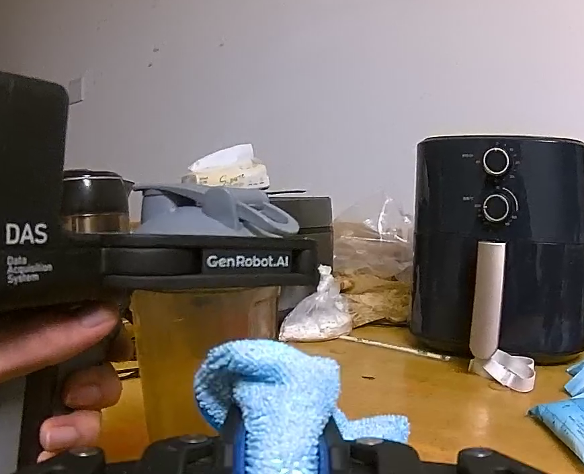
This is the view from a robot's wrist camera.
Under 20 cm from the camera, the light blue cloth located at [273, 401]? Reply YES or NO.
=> YES.
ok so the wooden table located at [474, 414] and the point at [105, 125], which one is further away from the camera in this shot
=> The point at [105, 125].
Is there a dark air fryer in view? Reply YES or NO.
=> YES.
